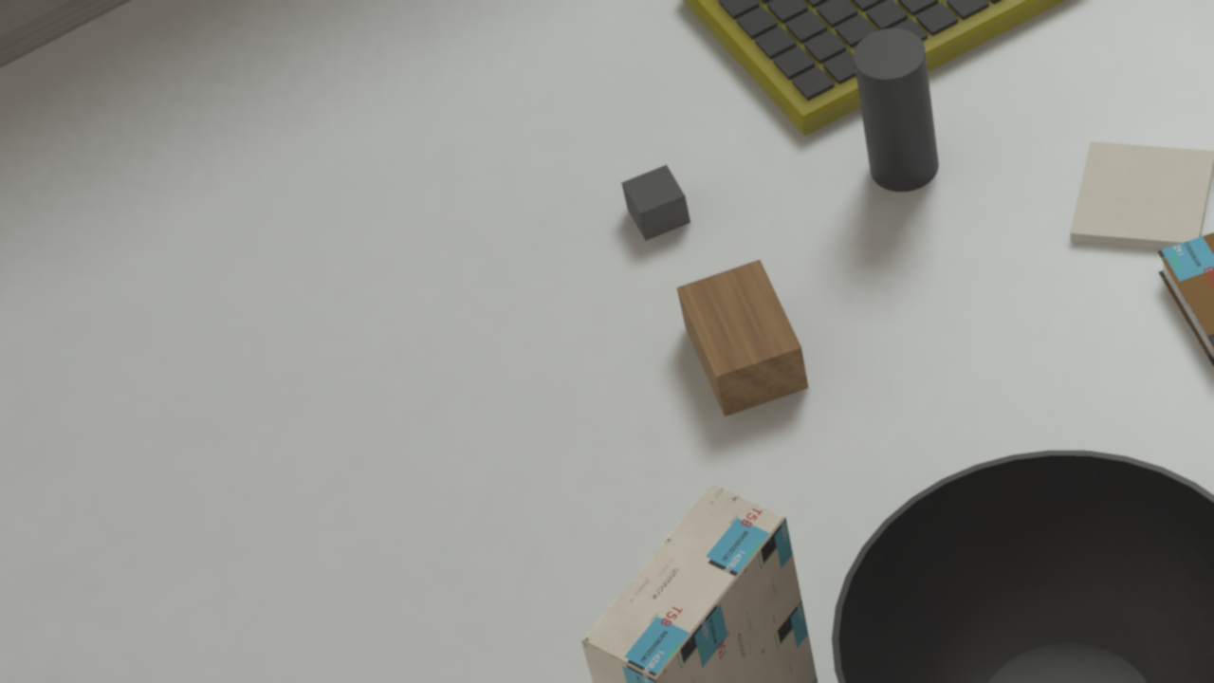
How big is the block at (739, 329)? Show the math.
Physical size: about 6.9 cm
Opposite edges: (720, 272), (765, 402)
Size in the image = sqrt((765 - 720)^2 + (402 - 272)^2) = 138 px
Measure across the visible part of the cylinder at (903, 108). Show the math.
Physical size: about 3.4 cm
Opposite edges: (862, 115), (931, 105)
Size in the image = sqrt((931 - 862)^2 + (115 - 105)^2) = 70 px
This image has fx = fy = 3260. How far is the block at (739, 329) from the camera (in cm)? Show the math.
Distance from the camera = focal length * physical size / size in the image = 3260 * 6.9 / 138 = 163.0 cm
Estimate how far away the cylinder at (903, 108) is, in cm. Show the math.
Distance from the camera = focal length * physical size / size in the image = 3260 * 3.4 / 70 = 158.3 cm
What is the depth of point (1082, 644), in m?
1.45
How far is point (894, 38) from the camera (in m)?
1.60
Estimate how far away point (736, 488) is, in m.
1.54
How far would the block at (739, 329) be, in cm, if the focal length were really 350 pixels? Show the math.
Distance from the camera = focal length * physical size / size in the image = 350 * 6.9 / 138 = 17.5 cm
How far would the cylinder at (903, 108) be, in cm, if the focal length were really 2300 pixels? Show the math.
Distance from the camera = focal length * physical size / size in the image = 2300 * 3.4 / 70 = 111.7 cm
